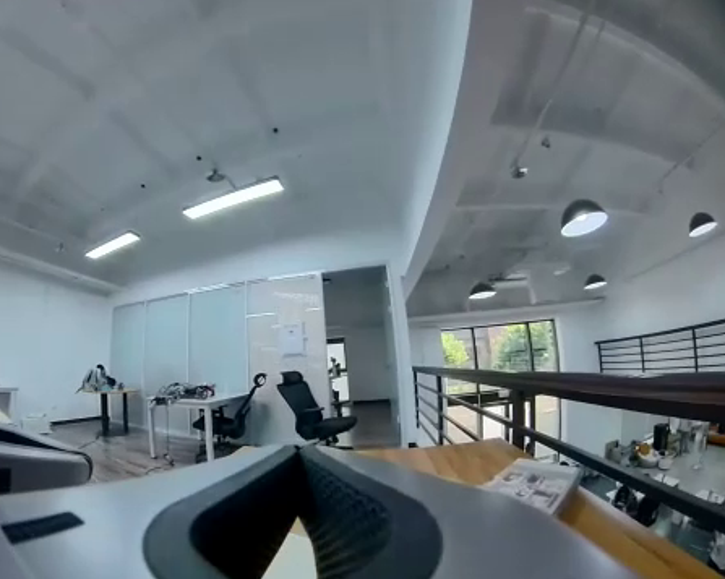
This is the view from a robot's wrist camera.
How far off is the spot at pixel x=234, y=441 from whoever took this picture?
2.60 metres

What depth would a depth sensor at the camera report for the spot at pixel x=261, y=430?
2.71 metres

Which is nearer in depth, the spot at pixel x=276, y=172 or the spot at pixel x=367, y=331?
the spot at pixel x=276, y=172

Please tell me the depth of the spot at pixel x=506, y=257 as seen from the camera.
5.72 metres

